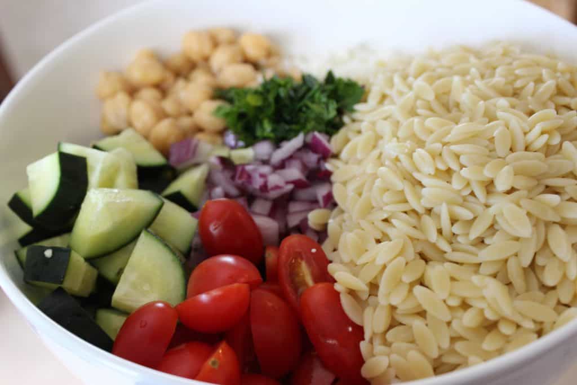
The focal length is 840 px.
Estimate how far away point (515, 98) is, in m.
0.27
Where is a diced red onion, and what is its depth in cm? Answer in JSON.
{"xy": [287, 149], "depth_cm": 29.5}
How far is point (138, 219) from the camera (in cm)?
25.5
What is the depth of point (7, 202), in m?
0.27
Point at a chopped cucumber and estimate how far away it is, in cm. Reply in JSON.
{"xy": [112, 220], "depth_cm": 25.1}
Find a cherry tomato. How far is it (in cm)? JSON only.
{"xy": [274, 333], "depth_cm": 23.4}
